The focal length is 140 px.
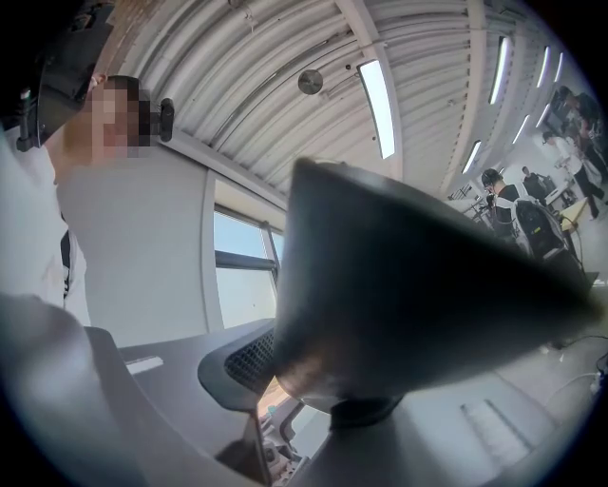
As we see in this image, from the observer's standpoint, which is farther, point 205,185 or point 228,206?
point 228,206

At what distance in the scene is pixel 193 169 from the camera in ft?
3.317

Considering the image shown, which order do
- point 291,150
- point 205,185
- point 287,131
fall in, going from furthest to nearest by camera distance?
point 291,150, point 287,131, point 205,185

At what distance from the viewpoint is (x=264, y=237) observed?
6.299 feet

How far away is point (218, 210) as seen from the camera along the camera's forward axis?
4.782 feet

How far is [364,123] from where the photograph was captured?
1.316m

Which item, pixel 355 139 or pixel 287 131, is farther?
pixel 355 139

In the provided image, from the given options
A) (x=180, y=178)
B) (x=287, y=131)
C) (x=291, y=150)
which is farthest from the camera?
(x=291, y=150)

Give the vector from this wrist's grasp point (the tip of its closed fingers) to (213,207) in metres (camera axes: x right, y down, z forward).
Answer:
(-0.737, -0.394, 0.941)

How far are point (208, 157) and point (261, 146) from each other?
56.0cm

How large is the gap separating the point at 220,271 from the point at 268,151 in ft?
4.395

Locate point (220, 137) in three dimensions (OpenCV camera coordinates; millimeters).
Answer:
(-800, -1079, 1069)

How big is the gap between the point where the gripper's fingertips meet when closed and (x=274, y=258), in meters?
1.703

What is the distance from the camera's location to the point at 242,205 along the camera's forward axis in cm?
161.9

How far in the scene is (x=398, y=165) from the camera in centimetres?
186.0

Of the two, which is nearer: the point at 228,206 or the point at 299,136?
the point at 299,136

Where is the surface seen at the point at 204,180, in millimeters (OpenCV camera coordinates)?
(-905, -631, 1091)

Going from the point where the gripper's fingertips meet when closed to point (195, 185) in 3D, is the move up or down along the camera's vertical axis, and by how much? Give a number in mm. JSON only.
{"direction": "up", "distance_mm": 580}

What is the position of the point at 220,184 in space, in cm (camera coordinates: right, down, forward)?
(-82.7, -65.1, 125.1)

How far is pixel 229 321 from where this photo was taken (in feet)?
3.321

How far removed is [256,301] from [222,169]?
1361 millimetres

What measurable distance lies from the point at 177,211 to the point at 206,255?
1.235 feet

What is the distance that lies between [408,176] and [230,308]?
12.203 ft

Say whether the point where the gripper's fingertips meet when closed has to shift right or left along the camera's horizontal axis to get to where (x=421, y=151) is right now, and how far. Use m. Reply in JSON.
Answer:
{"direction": "right", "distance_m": 2.136}

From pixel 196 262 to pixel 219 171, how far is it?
98.9cm

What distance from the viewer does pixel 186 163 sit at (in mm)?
964

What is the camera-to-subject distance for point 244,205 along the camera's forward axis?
162.9 cm
